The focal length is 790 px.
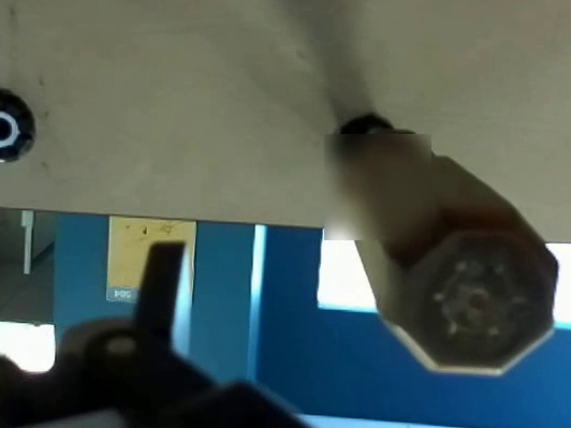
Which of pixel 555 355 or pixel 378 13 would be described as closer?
pixel 378 13

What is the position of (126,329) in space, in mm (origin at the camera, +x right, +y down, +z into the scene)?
(-25, 18, 121)

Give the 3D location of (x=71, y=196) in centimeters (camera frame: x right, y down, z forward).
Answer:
(-8.8, -0.7, 32.0)

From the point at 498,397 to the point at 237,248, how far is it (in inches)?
80.31

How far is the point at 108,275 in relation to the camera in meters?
1.992

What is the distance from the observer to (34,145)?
31.3cm

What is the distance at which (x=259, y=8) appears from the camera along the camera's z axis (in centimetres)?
30.1

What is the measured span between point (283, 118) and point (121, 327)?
201 millimetres

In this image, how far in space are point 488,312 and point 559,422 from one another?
3.729m

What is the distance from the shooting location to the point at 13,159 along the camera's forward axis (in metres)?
0.313

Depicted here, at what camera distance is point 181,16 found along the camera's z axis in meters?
0.302

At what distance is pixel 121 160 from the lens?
316mm

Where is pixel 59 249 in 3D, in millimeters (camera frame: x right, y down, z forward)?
(-573, 89, 1968)

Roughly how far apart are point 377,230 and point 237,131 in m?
0.148

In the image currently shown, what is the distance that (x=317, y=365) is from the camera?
139.95 inches

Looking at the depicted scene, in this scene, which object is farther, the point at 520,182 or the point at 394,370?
the point at 394,370

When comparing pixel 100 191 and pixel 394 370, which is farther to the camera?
pixel 394 370

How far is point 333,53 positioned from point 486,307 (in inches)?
6.86

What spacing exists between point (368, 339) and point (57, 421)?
11.411 feet

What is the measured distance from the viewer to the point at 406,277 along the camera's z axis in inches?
6.03

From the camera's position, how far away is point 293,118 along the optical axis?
12.29 inches
